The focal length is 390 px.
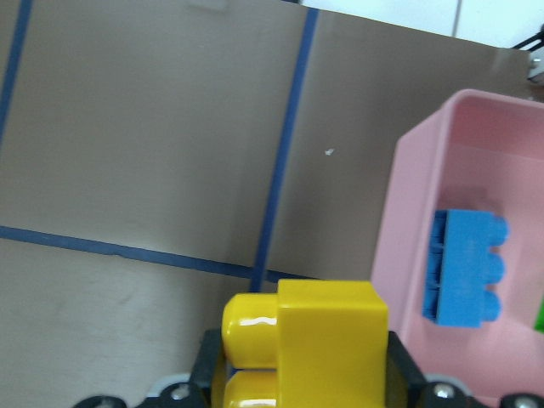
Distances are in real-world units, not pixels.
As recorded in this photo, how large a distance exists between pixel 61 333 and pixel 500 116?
0.384m

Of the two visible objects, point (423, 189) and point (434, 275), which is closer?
point (423, 189)

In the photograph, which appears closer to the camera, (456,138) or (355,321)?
(355,321)

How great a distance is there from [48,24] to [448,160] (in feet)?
1.200

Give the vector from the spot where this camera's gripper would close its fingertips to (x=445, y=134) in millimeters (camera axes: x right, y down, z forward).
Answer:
(96, -103, 90)

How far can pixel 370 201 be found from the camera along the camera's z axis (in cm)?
35.1

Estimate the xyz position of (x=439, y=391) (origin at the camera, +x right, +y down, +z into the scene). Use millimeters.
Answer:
(45, 51, 107)

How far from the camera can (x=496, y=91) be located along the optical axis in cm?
35.8

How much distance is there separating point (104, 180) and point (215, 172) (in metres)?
0.094

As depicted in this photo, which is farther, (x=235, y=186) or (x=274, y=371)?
(x=235, y=186)

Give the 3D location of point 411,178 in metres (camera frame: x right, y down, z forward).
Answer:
(0.102, -0.020, 0.291)

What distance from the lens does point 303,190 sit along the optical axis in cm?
34.7

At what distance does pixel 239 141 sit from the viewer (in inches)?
13.52

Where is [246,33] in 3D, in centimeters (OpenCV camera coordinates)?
(-2.4, -15.0, 34.4)

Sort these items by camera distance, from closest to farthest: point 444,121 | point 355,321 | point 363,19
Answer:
point 355,321 < point 444,121 < point 363,19

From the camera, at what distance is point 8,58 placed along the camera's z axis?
1.085 feet

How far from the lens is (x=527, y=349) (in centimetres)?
35.9

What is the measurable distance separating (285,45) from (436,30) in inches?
7.21

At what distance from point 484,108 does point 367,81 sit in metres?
0.113

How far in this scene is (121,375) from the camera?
13.28 inches

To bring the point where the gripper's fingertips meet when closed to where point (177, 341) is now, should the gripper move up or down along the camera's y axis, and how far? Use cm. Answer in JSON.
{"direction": "down", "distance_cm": 6.0}

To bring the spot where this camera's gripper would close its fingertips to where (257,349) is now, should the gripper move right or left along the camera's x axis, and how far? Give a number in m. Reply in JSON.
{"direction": "left", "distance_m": 0.019}

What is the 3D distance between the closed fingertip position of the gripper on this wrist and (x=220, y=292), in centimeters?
19.3

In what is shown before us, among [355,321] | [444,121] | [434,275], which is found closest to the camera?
[355,321]

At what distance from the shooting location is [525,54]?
1.176 ft

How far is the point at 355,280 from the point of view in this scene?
350mm

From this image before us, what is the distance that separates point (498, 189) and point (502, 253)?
0.058 meters
